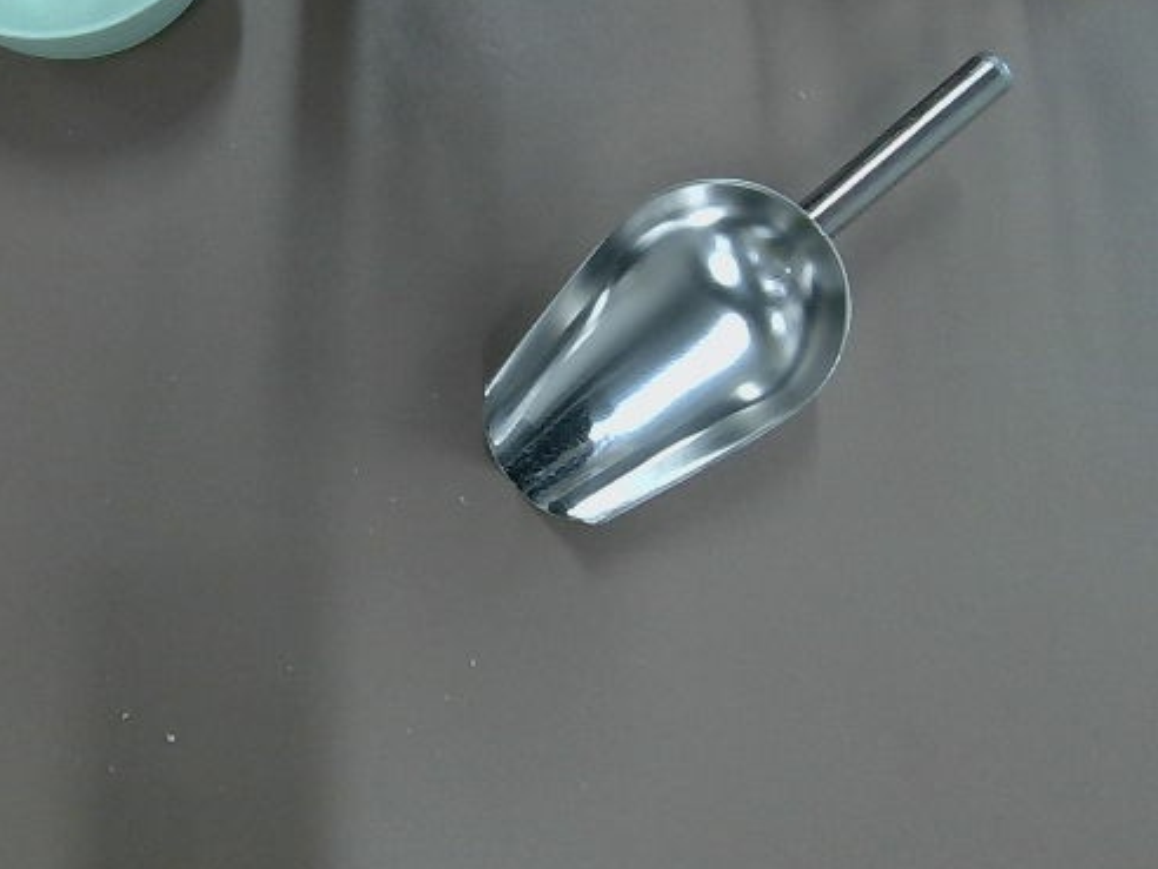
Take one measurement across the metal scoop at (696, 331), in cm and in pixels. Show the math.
True size ≈ 23.1 cm
Edge pixels: (529, 499), (957, 71)
Apparent size = √((957 - 529)² + (499 - 71)²) = 605 px
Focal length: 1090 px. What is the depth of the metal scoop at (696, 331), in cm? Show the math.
Distance = focal length · true size / apparent size = 1090 · 23.1 / 605 = 41.6 cm
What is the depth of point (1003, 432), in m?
0.440
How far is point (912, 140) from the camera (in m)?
0.412
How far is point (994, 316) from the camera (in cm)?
44.8
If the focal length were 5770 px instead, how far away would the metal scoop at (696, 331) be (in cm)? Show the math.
Distance = focal length · true size / apparent size = 5770 · 23.1 / 605 = 220.3 cm
